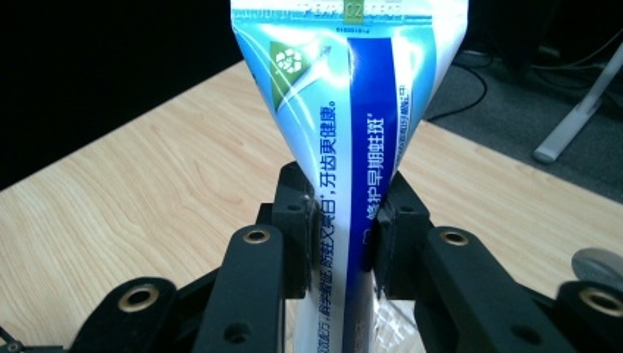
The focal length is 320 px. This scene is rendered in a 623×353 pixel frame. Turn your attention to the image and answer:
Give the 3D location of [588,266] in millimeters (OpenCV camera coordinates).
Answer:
(232, 76, 265)

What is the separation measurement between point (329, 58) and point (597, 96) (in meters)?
1.59

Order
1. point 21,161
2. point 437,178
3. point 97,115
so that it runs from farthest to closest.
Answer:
1. point 97,115
2. point 21,161
3. point 437,178

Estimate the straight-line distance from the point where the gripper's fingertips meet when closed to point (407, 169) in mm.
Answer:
261

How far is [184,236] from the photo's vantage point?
12.66 inches

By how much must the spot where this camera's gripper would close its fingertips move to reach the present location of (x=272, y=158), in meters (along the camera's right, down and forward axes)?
(-0.055, -0.028, 0.274)

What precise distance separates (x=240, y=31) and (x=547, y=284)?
0.994 feet

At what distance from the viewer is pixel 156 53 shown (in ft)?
2.22

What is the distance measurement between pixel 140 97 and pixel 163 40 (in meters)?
0.13

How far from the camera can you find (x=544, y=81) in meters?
1.47

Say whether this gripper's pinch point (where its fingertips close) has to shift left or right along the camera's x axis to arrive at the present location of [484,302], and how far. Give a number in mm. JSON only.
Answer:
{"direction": "right", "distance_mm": 21}

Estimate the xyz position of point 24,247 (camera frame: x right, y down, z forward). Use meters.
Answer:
(-0.299, 0.075, 0.331)

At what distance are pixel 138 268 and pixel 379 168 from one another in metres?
0.30

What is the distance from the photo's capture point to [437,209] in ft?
1.03

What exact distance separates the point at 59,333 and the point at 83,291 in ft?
0.12

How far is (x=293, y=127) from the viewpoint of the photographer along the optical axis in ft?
0.26

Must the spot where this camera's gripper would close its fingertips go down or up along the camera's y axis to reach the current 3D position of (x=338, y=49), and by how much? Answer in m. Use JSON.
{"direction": "up", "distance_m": 0.036}

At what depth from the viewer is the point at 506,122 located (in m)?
1.31

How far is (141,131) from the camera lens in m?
0.44

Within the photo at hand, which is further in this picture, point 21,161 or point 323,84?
point 21,161

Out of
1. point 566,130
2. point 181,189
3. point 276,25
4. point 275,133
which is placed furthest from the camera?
point 566,130

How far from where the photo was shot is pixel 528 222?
0.973ft

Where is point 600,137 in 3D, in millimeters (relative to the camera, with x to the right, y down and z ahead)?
(1106, -148, 1212)

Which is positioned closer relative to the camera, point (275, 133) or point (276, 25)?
point (276, 25)

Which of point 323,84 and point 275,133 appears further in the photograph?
point 275,133

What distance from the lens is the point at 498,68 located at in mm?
1576

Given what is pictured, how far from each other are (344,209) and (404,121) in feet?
0.09
